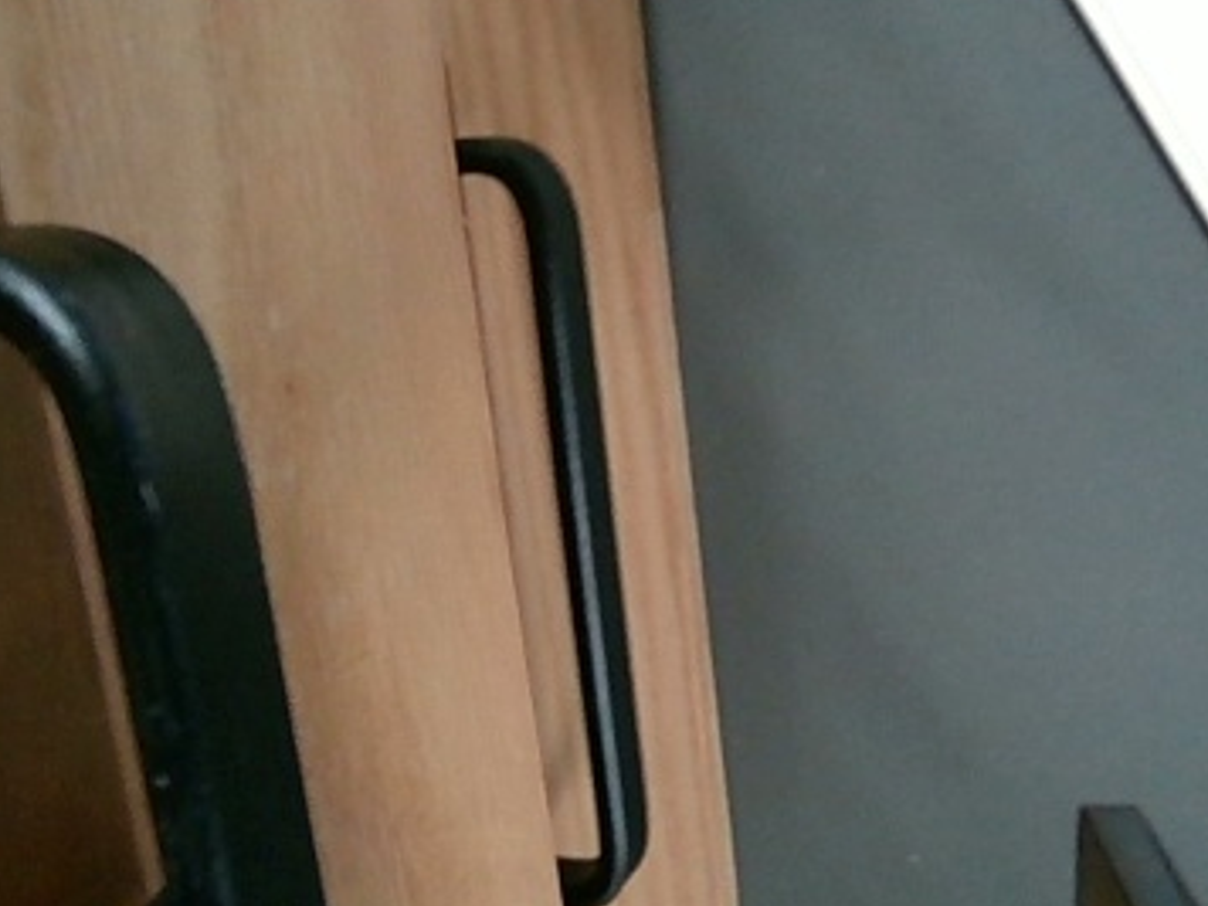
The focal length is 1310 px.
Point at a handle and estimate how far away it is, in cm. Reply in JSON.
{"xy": [520, 164], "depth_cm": 26.1}
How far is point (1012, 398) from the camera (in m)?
0.37
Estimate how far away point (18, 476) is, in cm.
13.9
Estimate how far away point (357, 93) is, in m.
0.21
